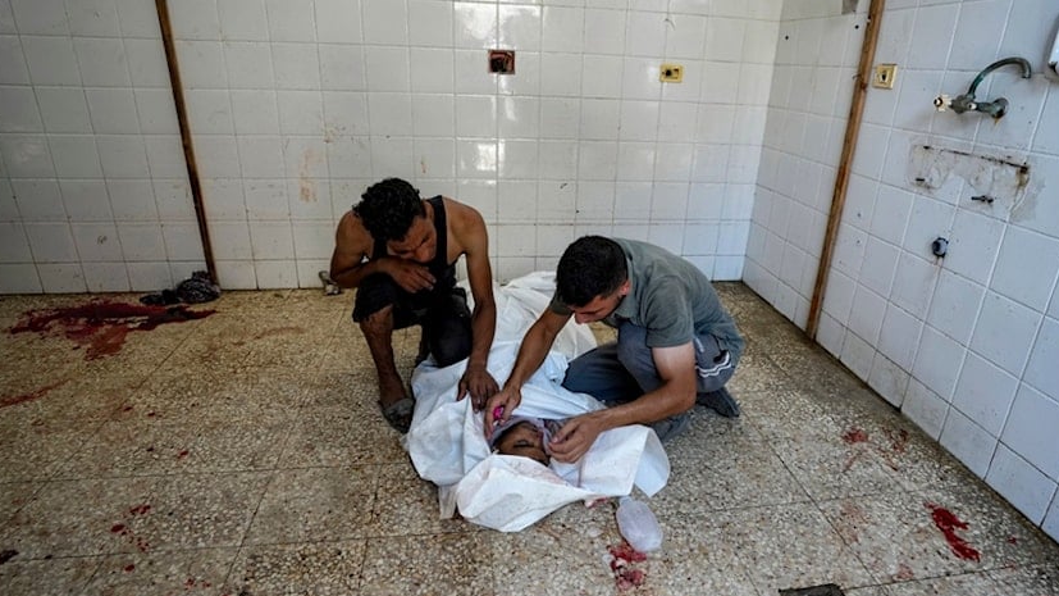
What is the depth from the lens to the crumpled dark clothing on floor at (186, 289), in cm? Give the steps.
Edges: (139, 299), (219, 287)
Physical size across the view ≈ 36.4 cm
Size in pixels = √((219 - 139)² + (299 - 287)²) = 81 px
Focal length ≈ 600 px
Distance = focal length × physical size / size in pixels = 600 × 36.4 / 81 = 269.6 cm
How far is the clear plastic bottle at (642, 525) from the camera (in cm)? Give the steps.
Edges: (624, 496), (652, 553)
Physical size across the view ≈ 15.5 cm
Size in pixels = √((652 - 624)² + (553 - 496)²) = 64 px
Distance = focal length × physical size / size in pixels = 600 × 15.5 / 64 = 145.3 cm
